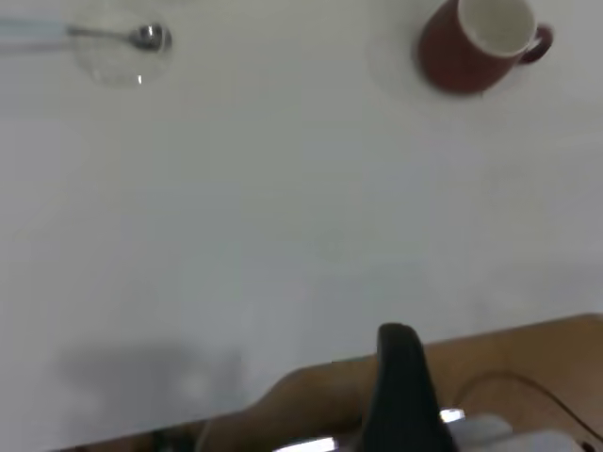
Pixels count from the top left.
the surface at (161, 217) further than 40 inches from cam
Answer yes or no.
no

The surface at (561, 121) is how far from the camera (inches)?
24.3 inches

Need depth of the surface at (223, 178) from the camera. In inches, please.
20.7 inches

Distance, the surface at (236, 363) to the surface at (516, 264) (inches)?
11.4 inches

When you look at this picture and think about how far things are from the camera, which would you say is nearer, the surface at (236, 363) or the surface at (516, 264)?
the surface at (236, 363)

